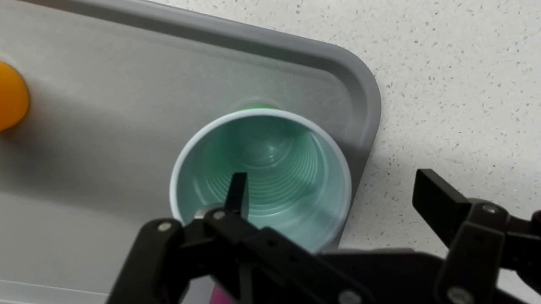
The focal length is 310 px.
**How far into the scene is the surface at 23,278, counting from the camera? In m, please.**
0.32m

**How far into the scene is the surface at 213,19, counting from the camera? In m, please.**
0.25m

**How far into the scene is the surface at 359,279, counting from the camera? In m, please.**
0.08m

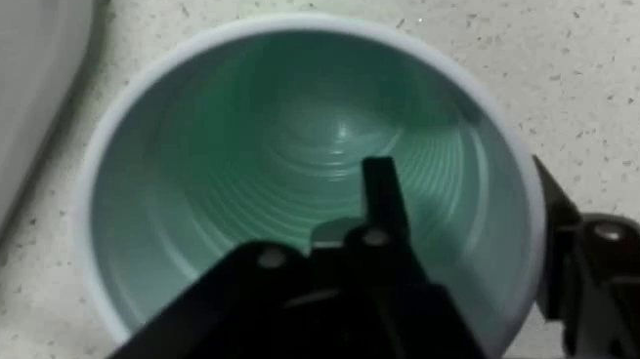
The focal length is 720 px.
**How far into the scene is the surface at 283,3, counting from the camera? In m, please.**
0.25m

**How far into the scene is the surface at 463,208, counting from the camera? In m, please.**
0.19m

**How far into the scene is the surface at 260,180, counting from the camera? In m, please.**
0.22m

